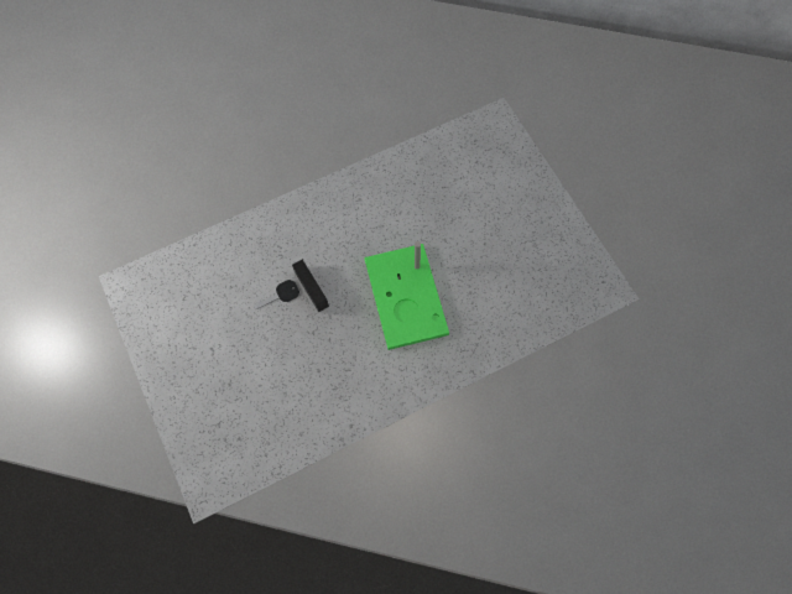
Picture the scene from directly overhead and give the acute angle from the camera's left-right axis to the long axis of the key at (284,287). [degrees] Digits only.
28

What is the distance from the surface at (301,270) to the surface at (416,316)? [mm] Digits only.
156

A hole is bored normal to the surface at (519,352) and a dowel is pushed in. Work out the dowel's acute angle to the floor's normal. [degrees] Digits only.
0

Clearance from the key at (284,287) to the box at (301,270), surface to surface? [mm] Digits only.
6

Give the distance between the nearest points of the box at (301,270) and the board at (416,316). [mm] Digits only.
59

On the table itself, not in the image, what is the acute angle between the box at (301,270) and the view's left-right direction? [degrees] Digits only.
59

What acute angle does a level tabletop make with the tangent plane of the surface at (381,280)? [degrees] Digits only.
0

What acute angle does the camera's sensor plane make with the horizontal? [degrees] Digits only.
21

